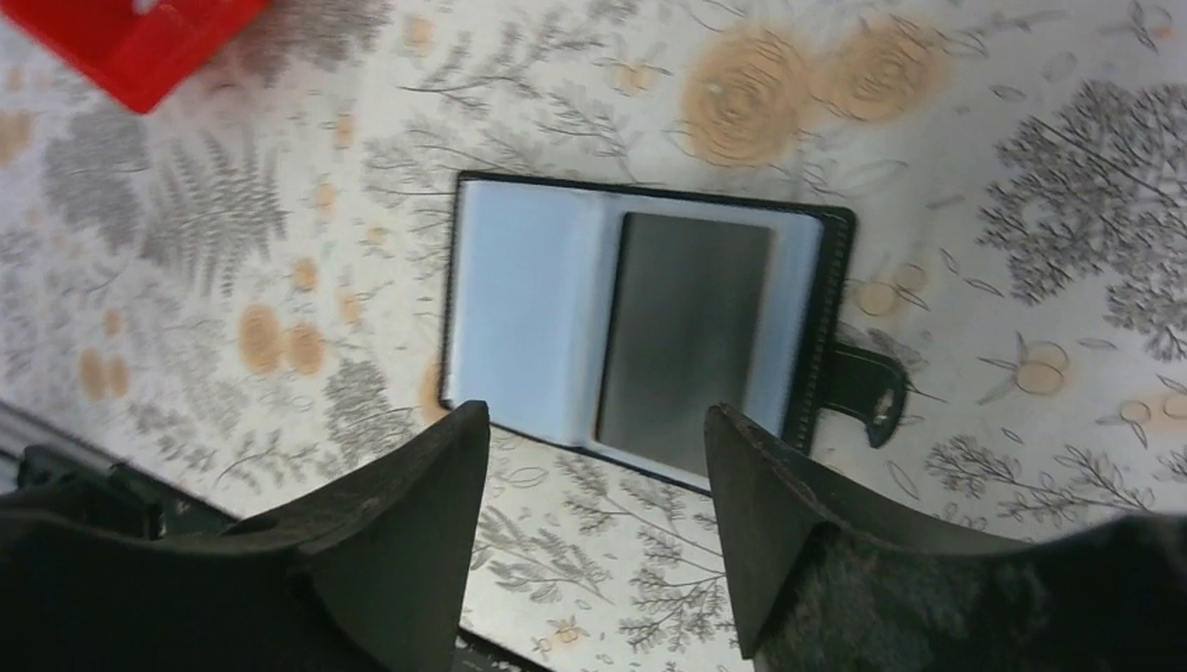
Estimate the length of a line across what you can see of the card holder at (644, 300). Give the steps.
Physical span ≈ 17.2 cm
Edge pixels: (445, 316), (897, 361)
Apparent span = √((897 - 445)² + (361 - 316)²) = 454 px
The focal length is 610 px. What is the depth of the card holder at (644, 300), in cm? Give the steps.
Distance from the camera = focal length · physical span / apparent span = 610 · 17.2 / 454 = 23.1 cm
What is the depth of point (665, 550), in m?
0.229
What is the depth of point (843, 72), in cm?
18.5
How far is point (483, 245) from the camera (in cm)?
24.1
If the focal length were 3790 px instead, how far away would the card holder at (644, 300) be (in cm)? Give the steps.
Distance from the camera = focal length · physical span / apparent span = 3790 · 17.2 / 454 = 143.6 cm
